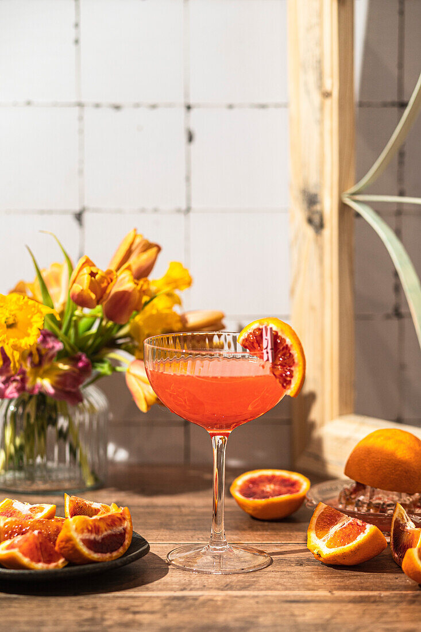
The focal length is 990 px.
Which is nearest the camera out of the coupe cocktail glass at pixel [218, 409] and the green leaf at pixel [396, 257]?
the coupe cocktail glass
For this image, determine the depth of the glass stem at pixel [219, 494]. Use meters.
0.689 m
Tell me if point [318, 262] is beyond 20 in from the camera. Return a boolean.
true
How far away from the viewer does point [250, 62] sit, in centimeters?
97.5 cm
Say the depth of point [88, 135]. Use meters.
0.976 m
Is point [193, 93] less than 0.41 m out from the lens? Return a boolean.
false
